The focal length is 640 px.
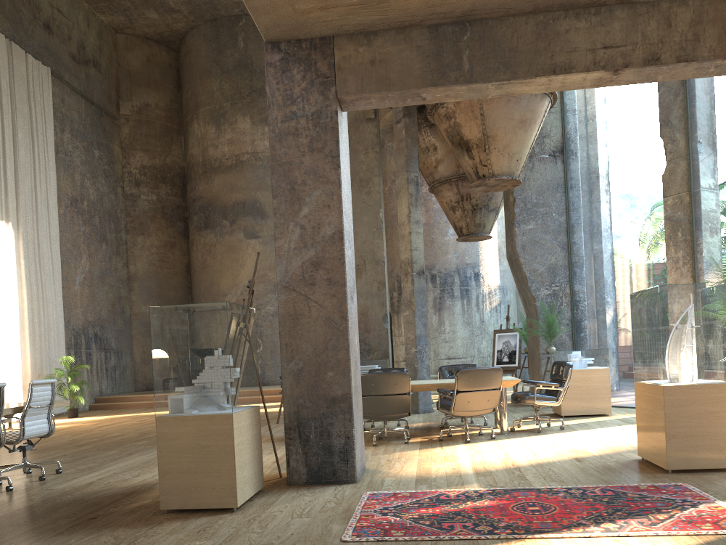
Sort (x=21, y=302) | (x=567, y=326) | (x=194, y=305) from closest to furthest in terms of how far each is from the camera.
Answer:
(x=567, y=326)
(x=21, y=302)
(x=194, y=305)

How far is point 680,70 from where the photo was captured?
5.56 metres

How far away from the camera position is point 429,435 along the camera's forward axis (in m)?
8.24

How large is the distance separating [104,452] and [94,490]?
2762 millimetres

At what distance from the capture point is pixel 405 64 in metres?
5.70

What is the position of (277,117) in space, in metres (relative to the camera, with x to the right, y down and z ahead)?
(-0.74, -1.33, 5.77)

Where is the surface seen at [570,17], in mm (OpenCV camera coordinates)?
(1709, -2072, 5592)

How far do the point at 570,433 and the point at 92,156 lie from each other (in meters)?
16.0

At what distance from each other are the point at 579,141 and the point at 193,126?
33037 millimetres

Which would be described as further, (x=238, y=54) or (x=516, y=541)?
(x=238, y=54)

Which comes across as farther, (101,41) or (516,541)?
(101,41)

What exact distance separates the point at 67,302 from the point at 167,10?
930cm

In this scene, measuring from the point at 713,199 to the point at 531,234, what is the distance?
55.1 ft

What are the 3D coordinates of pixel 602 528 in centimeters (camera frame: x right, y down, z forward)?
(140, 149, 357)

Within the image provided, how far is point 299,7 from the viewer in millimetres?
5339

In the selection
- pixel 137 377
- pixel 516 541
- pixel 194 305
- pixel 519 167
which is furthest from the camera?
pixel 194 305

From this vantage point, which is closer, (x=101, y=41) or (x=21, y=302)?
(x=21, y=302)

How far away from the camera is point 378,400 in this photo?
7459 mm

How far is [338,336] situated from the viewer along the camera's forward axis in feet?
18.0

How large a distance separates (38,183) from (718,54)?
14.8m

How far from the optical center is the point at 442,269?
1889 centimetres

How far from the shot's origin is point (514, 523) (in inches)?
149

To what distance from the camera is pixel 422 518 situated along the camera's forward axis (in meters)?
4.00
